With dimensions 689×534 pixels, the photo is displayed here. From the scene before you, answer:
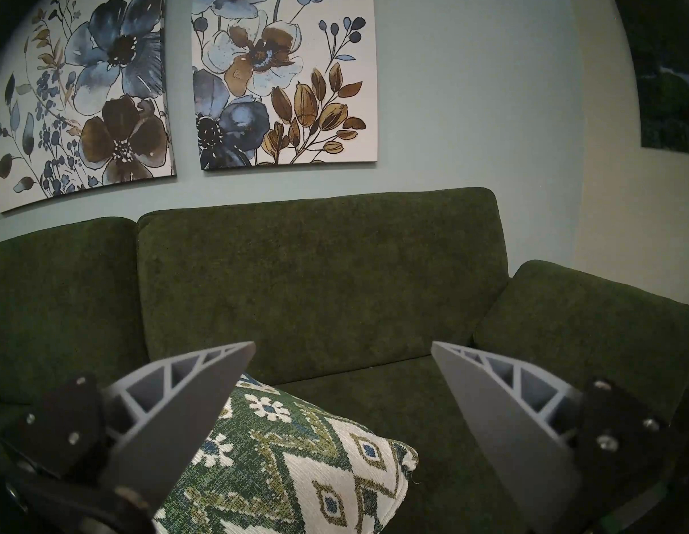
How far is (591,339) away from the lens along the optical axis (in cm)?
44.3

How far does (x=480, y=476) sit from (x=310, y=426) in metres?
0.30

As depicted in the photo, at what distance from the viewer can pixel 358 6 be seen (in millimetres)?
822

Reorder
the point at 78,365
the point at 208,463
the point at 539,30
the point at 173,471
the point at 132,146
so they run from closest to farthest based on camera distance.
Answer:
the point at 173,471 → the point at 208,463 → the point at 78,365 → the point at 132,146 → the point at 539,30

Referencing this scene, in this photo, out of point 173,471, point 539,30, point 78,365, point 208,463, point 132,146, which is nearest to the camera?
point 173,471

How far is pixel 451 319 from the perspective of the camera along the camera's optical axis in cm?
70.7

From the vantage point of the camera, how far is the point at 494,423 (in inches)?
2.88

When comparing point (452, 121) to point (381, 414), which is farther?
point (452, 121)

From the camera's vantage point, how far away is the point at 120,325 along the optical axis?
55.9 centimetres

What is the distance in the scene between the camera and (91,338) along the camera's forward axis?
1.709 ft

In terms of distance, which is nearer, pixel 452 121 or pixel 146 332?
pixel 146 332

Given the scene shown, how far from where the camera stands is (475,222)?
760mm

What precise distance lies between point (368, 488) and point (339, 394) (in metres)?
0.33

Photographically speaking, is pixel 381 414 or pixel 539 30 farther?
pixel 539 30

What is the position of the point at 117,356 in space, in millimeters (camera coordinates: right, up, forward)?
(-515, -200, 545)

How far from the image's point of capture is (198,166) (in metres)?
0.88

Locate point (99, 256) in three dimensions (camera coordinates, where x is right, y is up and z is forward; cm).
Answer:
(-56.0, 2.5, 55.1)

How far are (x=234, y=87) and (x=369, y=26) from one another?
512mm

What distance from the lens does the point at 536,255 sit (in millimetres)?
1346

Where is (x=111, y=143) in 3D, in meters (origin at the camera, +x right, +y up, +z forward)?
(-0.762, 0.406, 0.767)

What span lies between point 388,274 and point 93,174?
1.01 m

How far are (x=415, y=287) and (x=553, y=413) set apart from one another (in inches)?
25.35

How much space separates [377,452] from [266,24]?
114.9cm
